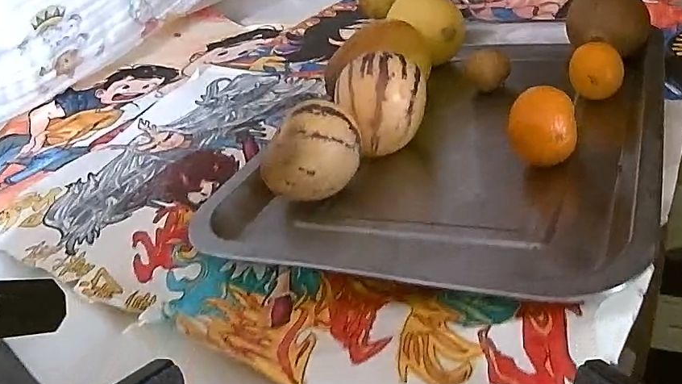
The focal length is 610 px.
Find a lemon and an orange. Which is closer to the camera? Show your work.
Lemon: at (427, 11), depth ≈ 39.1 cm
Orange: at (539, 127), depth ≈ 26.5 cm
Compare the depths: 26.5 < 39.1
Answer: orange
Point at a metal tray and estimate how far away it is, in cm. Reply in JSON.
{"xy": [450, 211], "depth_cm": 26.6}
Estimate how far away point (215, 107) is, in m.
0.421
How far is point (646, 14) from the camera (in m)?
0.351
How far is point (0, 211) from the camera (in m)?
0.349
